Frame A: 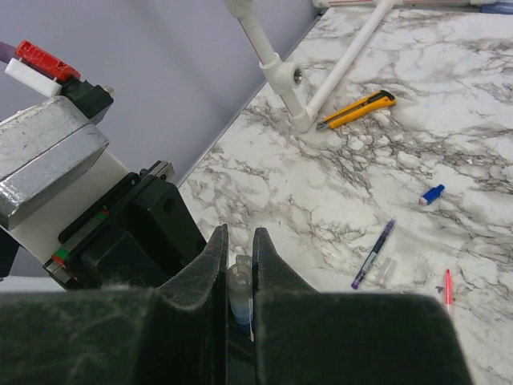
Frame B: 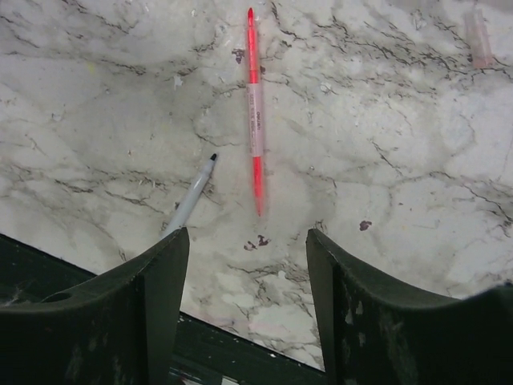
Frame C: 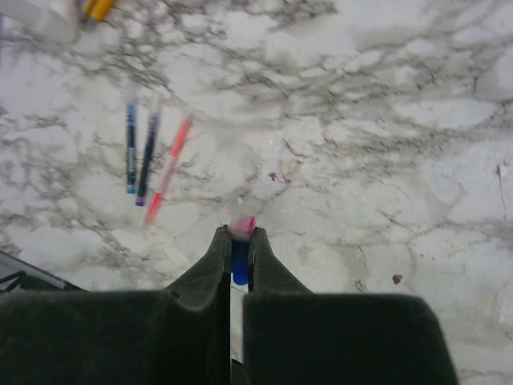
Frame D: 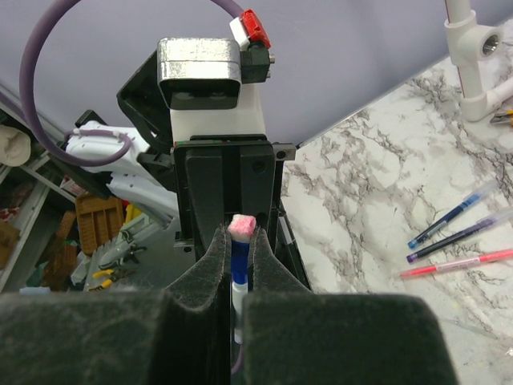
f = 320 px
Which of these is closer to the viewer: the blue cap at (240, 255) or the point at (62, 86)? The blue cap at (240, 255)
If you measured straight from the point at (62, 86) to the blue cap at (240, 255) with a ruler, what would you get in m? 0.625 m
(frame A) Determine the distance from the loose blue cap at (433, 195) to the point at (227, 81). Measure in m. 0.504 m
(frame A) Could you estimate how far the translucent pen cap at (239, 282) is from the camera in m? 0.127 m
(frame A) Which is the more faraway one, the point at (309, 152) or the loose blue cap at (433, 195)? The point at (309, 152)
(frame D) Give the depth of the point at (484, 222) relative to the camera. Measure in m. 0.394 m
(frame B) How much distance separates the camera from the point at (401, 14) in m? 0.196 m
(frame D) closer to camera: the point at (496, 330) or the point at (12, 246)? The point at (496, 330)
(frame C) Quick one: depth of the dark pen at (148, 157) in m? 0.387 m
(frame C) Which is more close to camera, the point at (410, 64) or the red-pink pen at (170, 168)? The point at (410, 64)
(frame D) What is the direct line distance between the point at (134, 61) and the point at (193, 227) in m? 0.481 m
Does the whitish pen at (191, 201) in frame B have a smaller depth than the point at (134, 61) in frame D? Yes
